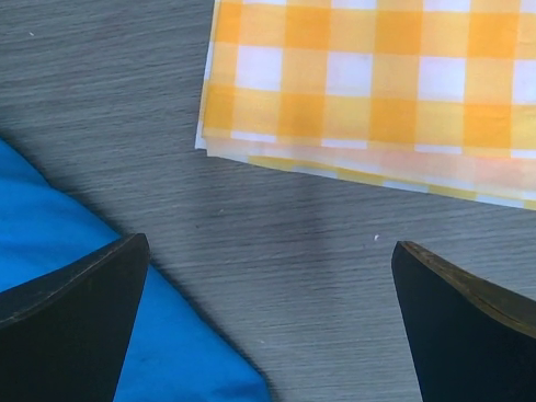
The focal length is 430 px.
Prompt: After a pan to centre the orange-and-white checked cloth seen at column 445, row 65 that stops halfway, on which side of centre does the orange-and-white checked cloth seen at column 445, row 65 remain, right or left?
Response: Right.

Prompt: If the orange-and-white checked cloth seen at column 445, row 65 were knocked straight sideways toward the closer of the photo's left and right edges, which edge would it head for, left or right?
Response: Right.

